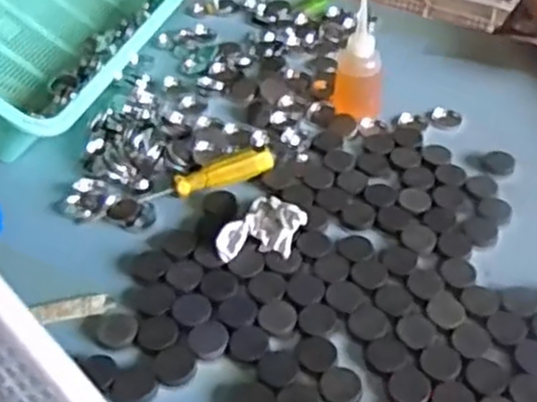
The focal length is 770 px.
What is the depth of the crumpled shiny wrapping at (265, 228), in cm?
72.0
